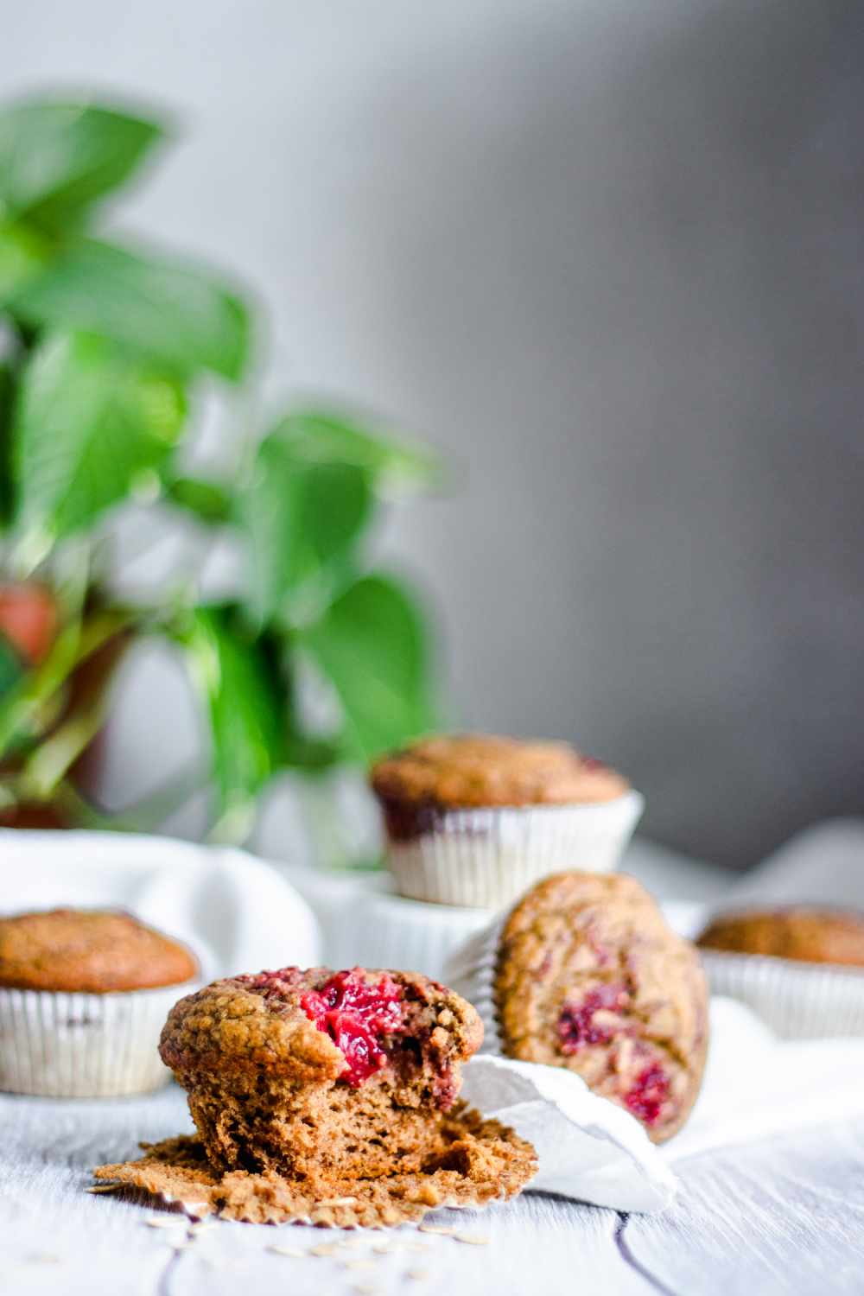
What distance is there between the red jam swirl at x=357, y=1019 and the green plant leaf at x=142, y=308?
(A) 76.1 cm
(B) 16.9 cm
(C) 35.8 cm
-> (C)
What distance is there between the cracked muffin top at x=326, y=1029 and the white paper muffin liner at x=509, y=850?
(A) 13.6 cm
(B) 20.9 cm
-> (A)
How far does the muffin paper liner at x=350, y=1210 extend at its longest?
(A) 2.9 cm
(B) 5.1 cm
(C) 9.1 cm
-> (C)
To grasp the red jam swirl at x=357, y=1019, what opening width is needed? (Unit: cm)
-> 2.3 cm
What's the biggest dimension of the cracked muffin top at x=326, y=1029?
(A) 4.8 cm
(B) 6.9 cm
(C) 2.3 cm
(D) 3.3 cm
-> (B)
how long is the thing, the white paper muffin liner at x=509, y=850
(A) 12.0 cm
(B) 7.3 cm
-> (B)
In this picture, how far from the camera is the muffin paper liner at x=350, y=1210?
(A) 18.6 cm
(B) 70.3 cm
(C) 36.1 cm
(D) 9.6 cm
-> (C)
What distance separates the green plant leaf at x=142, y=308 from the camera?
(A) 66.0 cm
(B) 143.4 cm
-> (A)
